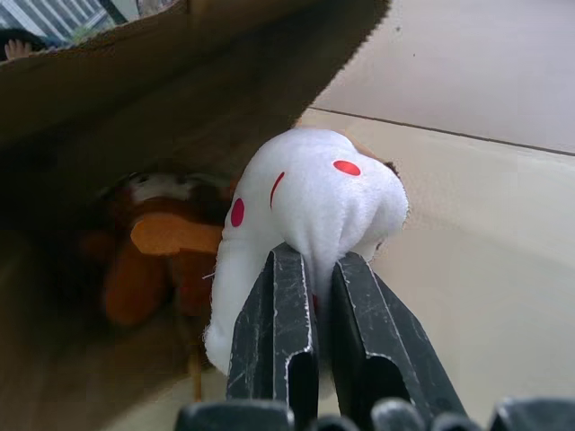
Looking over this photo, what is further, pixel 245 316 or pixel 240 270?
pixel 240 270

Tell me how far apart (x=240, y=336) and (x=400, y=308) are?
0.031 metres

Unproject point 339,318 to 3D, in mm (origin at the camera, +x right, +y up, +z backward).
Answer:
(11, -21, -71)

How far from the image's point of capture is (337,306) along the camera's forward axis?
0.238 ft

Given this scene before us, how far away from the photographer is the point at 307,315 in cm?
6.4

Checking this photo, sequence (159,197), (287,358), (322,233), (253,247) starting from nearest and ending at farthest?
(287,358) < (322,233) < (253,247) < (159,197)

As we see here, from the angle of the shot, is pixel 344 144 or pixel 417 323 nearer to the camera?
pixel 417 323

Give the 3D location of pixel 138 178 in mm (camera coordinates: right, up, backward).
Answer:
(-75, 19, -184)

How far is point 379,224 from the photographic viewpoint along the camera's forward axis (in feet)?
0.299

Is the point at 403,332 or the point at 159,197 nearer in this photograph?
the point at 403,332

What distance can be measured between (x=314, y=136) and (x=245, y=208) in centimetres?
3.3

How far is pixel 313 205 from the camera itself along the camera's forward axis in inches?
3.23

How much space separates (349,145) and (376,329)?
0.229 feet

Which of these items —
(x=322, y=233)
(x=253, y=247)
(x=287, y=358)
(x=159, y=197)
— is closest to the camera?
(x=287, y=358)

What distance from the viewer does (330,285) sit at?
0.255 feet

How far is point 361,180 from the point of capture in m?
0.089

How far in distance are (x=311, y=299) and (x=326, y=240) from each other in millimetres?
16

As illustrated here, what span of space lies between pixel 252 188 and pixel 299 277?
0.052 m

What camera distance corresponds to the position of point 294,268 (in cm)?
7.6

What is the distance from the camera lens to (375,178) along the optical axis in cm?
9.3

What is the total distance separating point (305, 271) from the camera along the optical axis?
75 millimetres

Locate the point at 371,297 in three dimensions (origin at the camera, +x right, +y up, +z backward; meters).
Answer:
(0.017, -0.016, -0.069)

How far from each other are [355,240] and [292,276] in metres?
0.019
